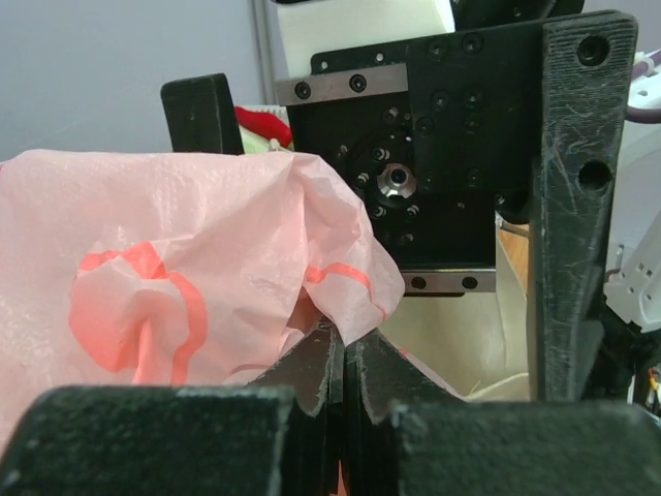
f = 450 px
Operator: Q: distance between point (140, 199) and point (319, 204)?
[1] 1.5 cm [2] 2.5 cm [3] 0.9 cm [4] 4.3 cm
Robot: 4
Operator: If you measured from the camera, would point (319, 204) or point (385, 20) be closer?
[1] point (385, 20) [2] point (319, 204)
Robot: 2
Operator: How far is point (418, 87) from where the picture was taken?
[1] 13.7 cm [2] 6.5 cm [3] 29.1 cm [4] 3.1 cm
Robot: 1
